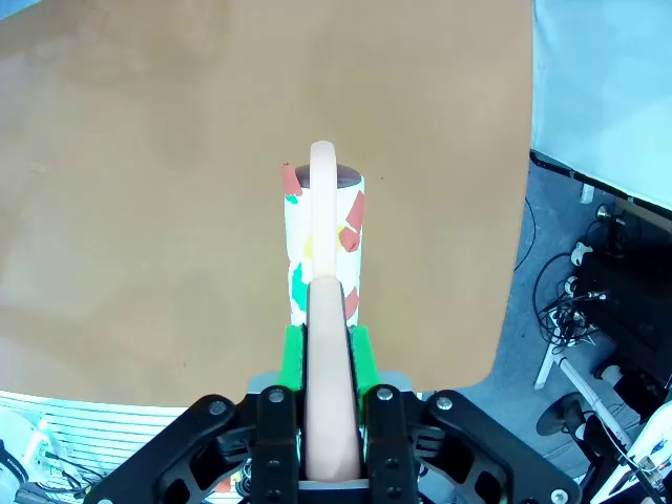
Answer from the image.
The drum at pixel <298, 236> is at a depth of twenty centimetres.
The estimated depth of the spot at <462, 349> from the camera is fifty-one centimetres.
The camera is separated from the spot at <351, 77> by thirty-seven centimetres.
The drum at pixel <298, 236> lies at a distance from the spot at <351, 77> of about twenty-six centimetres.
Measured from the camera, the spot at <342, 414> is eleven centimetres away.
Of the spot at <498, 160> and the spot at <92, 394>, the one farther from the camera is the spot at <92, 394>.
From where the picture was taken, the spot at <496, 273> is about forty-seven centimetres away.
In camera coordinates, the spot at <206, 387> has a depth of fifty-one centimetres.
